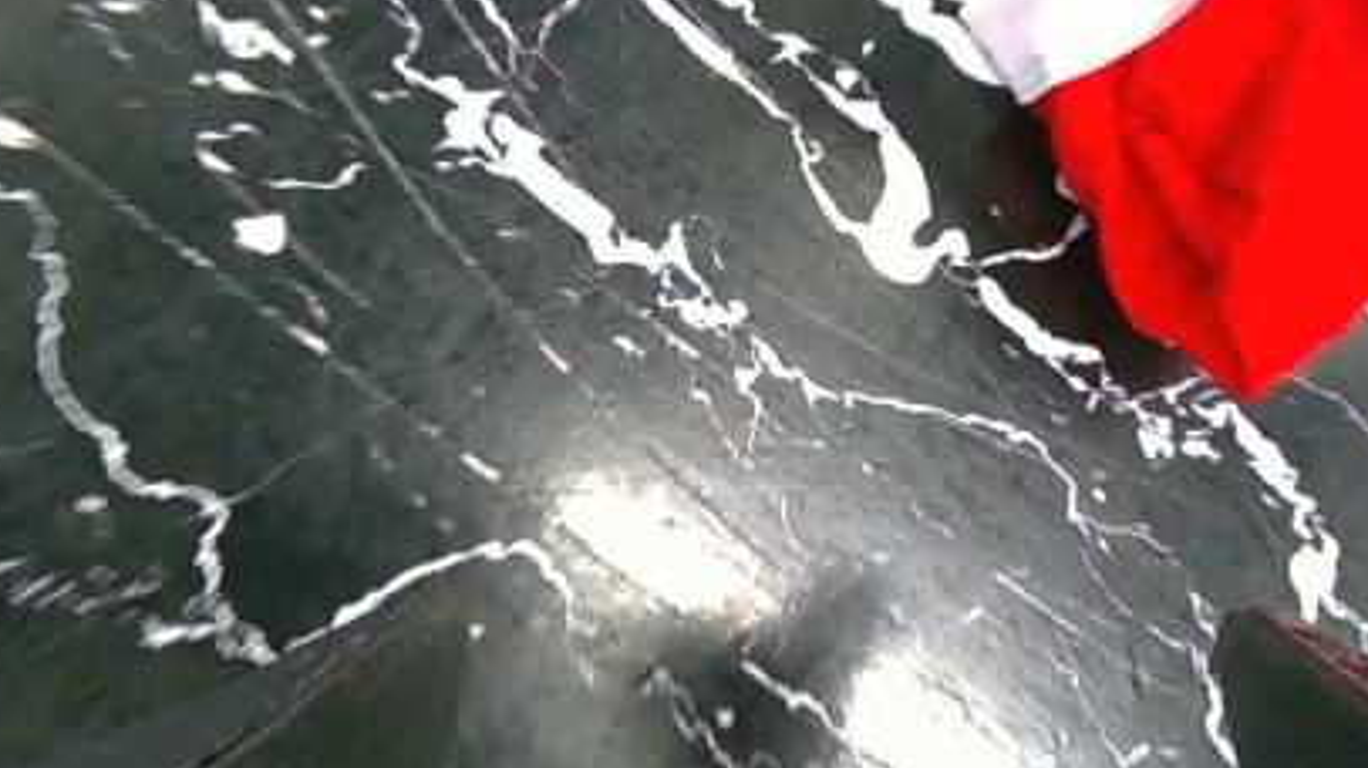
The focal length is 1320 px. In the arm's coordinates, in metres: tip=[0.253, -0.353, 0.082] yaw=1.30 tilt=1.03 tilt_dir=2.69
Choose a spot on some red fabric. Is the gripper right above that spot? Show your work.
Red fabric: at (1271, 156)
Going straight down, the gripper lands at: (734, 644)
Gap right in the picture: about 0.072 m
Gap up in the picture: about 0.074 m
Picture right, in the arm's axes = (cos(yaw), sin(yaw)) = (cos(1.30), sin(1.30)) = (0.267, 0.964)
Picture up, in the arm's axes = (-sin(yaw), cos(yaw)) = (-0.964, 0.267)
Move = gap right * picture right + gap up * picture up = 0.072 * (0.267, 0.964) + 0.074 * (-0.964, 0.267) = (-0.052, 0.089) m
Target = tip + move = (0.253, -0.353) + (-0.052, 0.089) = (0.201, -0.264) m
Length of the move = sqrt((-0.052)^2 + 0.089^2) = 0.103 m
Lined up (within 0.02 m)? 0.103 >= 0.02, so no
